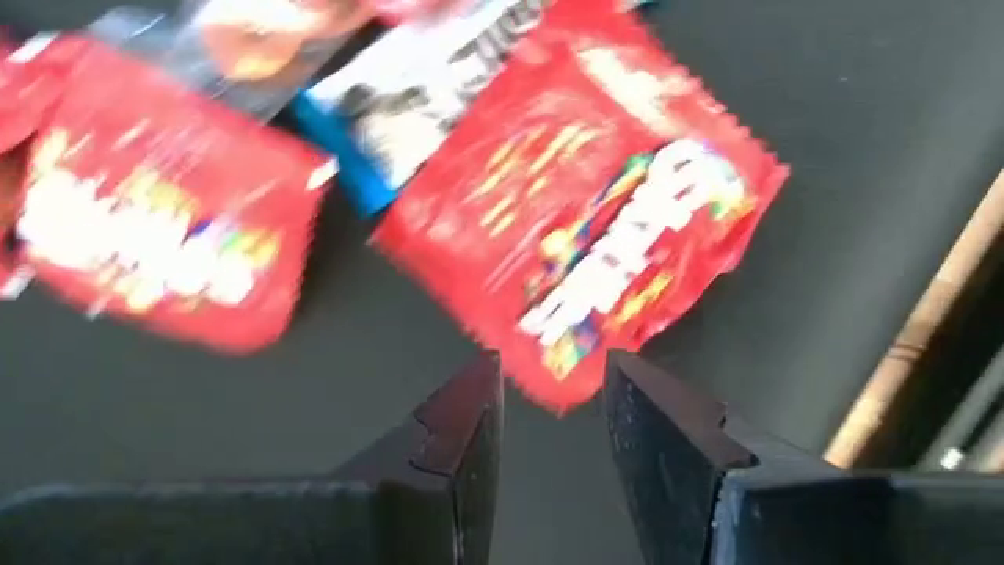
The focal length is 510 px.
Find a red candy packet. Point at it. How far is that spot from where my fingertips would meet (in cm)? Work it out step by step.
Where the fingertips would meet: pixel (560, 368), depth ≈ 10.9 cm
Red candy packet: pixel (573, 218), depth ≈ 12.0 cm
Ahead = object depth - fingertip depth = 12.0 - 10.9 = 1.1 cm
Right of the fingertips ≈ 0.4 cm
Down from the fingertips ≈ -3.4 cm
Distance = √(ahead² + right² + down²) = √(1.1² + 0.4² + (-3.4)²) = 3.6 cm
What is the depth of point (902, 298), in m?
0.15
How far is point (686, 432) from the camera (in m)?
0.07
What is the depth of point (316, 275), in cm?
14.2
